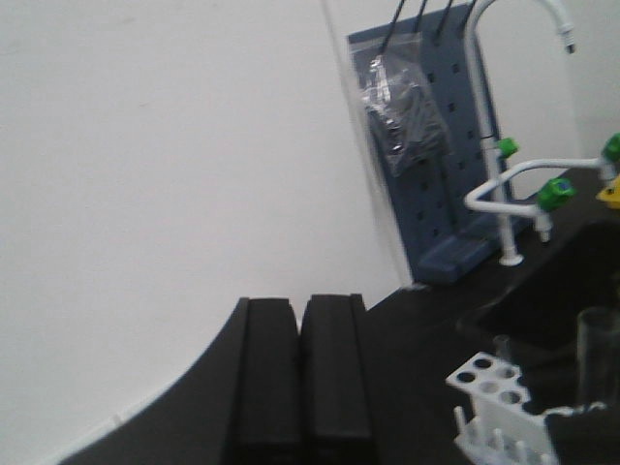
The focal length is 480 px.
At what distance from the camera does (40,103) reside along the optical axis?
2.096 feet

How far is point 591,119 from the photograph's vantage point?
1410 mm

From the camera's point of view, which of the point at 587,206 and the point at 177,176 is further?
the point at 587,206

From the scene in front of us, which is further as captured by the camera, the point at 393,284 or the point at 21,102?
the point at 393,284

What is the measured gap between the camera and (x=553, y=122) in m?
1.410

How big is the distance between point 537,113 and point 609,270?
19.00 inches

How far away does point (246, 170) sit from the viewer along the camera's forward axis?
0.827 m

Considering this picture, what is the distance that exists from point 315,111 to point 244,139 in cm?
16.5

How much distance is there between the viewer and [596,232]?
1.110m

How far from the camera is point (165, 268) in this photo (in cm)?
75.1

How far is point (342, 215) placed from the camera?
0.961 metres

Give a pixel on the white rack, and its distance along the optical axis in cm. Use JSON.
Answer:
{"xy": [491, 387], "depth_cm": 58.1}

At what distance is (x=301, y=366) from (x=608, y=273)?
1.253 metres

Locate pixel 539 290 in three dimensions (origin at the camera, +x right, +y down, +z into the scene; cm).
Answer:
(49.5, 16.3, 99.1)

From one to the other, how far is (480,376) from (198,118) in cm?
55.2

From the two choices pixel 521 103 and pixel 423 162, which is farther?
pixel 521 103

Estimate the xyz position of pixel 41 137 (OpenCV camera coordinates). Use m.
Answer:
(-0.343, -0.099, 0.642)

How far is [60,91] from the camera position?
653 millimetres
